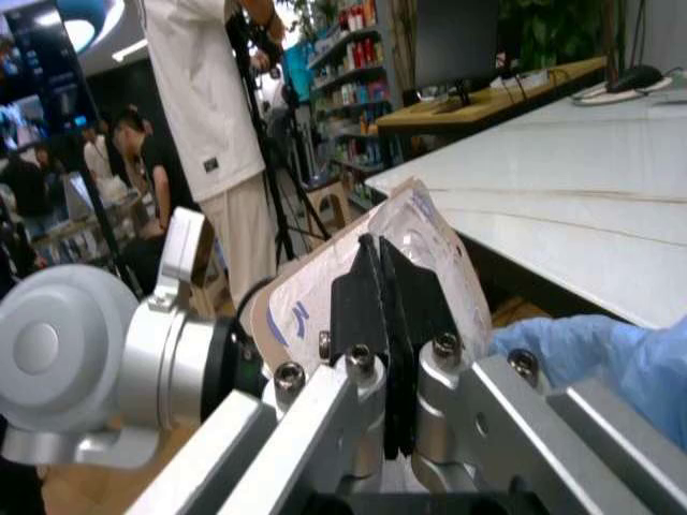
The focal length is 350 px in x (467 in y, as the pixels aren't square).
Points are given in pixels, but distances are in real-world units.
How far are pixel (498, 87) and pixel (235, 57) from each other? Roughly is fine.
roughly 126 centimetres
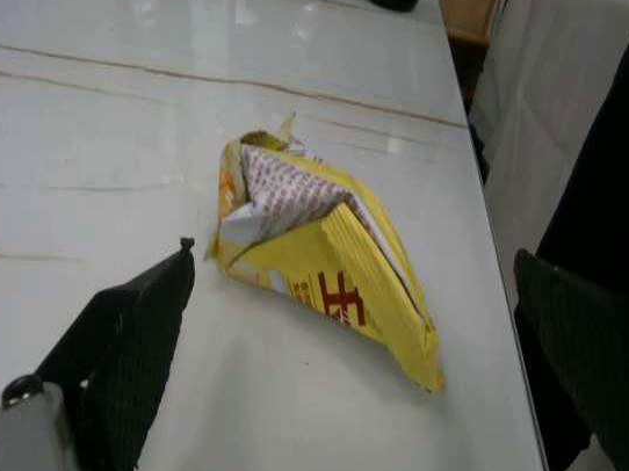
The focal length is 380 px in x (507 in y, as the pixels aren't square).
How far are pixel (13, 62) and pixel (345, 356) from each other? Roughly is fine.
roughly 25 centimetres
